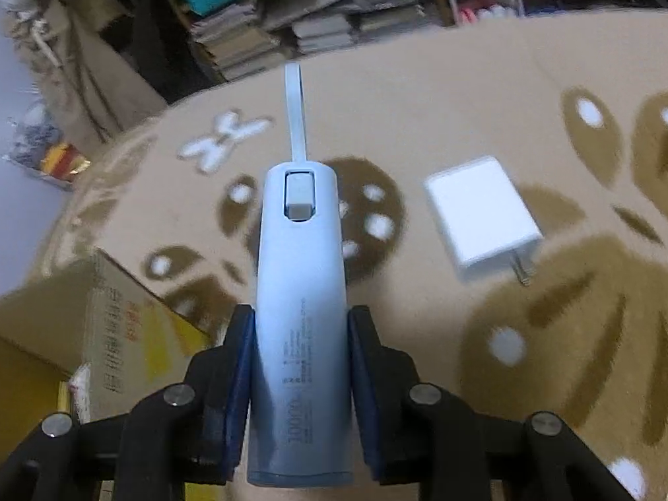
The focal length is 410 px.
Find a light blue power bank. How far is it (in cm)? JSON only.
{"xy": [299, 323], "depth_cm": 10.6}
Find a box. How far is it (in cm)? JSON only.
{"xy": [36, 369], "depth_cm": 24.6}
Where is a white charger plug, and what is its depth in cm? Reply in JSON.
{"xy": [483, 217], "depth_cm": 21.0}
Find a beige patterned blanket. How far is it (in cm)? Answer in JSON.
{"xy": [597, 303], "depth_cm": 17.2}
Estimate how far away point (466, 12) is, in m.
0.946
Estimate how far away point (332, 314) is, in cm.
10.9
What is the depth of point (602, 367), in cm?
15.2
